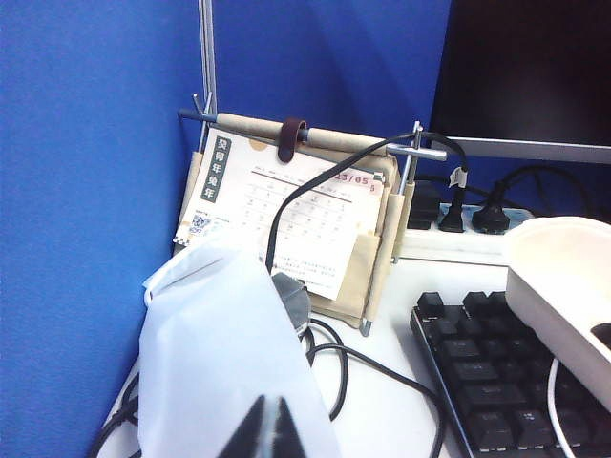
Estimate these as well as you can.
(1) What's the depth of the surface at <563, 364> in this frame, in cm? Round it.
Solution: 28 centimeters
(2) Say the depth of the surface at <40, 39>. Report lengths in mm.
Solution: 197 millimeters
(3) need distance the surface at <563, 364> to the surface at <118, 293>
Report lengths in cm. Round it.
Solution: 30 centimeters
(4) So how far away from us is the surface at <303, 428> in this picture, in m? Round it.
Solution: 0.21 meters
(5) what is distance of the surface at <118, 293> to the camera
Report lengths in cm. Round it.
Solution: 29 centimeters
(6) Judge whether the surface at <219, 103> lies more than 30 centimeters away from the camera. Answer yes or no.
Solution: yes
